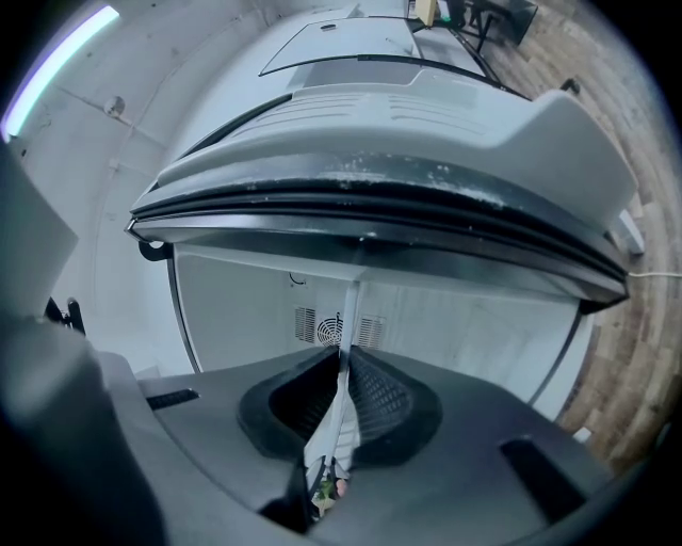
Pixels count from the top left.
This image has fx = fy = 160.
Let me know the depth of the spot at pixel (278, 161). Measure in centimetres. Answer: 5.0 centimeters
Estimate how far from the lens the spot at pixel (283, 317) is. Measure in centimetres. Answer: 35.5 centimeters
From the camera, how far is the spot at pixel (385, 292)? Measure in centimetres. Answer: 31.0 centimeters
